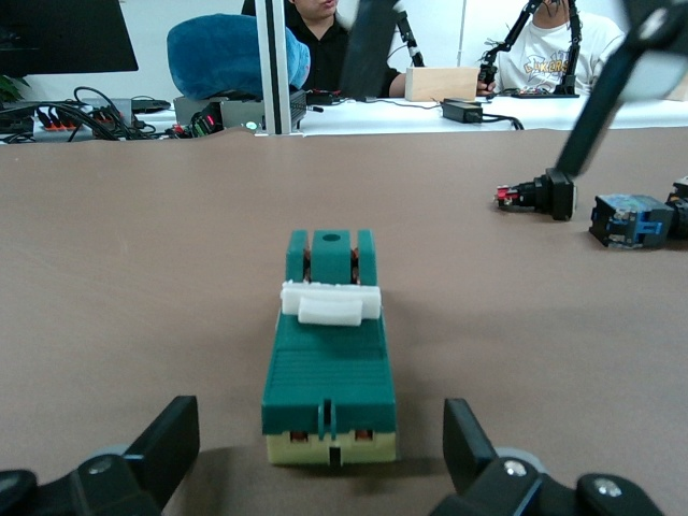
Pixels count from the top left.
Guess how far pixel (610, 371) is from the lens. 0.185 m
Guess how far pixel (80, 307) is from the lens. 0.237 m
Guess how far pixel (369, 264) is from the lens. 0.188 m
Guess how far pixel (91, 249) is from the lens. 0.308 m
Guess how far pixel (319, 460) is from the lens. 0.142 m
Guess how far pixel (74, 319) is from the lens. 0.226 m
